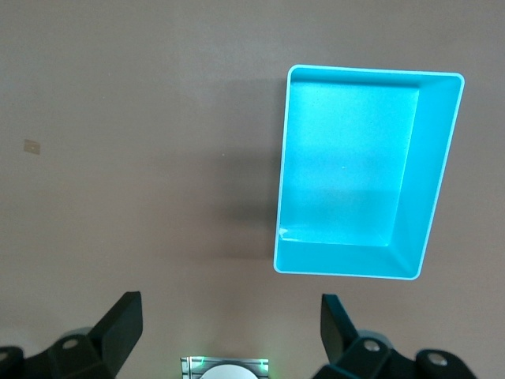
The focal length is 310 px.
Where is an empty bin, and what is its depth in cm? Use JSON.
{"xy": [432, 181], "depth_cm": 46.4}
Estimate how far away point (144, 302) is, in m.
0.64
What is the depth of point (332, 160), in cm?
54.5
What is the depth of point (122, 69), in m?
0.51
